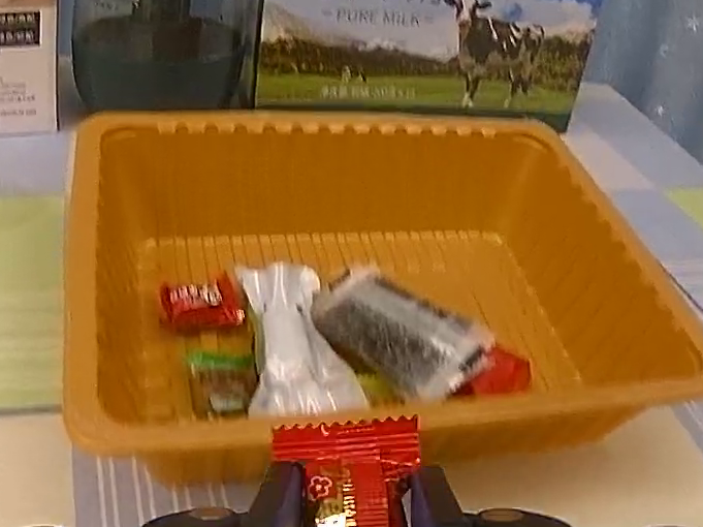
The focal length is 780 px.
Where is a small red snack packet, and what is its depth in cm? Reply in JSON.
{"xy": [193, 308], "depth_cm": 35.3}
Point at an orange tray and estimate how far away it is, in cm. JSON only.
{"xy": [485, 219], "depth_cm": 46.4}
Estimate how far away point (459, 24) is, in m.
0.56
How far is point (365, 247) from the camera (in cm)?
44.0
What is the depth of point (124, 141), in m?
0.38
